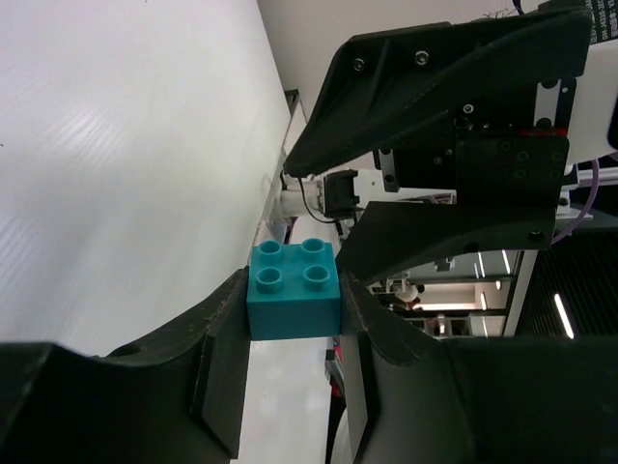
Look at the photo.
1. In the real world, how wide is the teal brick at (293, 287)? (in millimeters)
31 millimeters
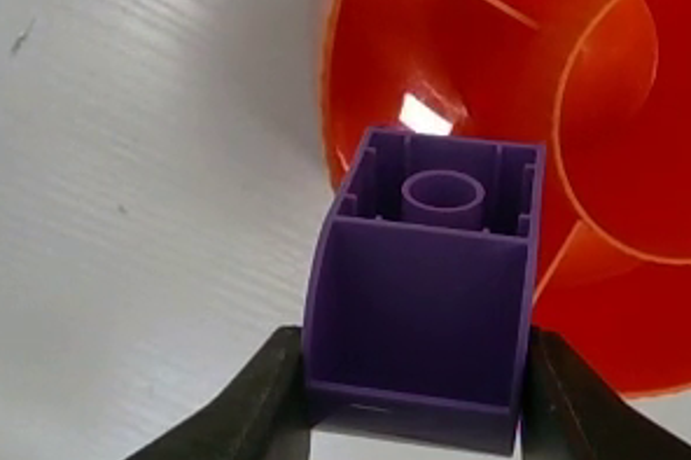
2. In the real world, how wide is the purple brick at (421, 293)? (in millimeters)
32 millimeters
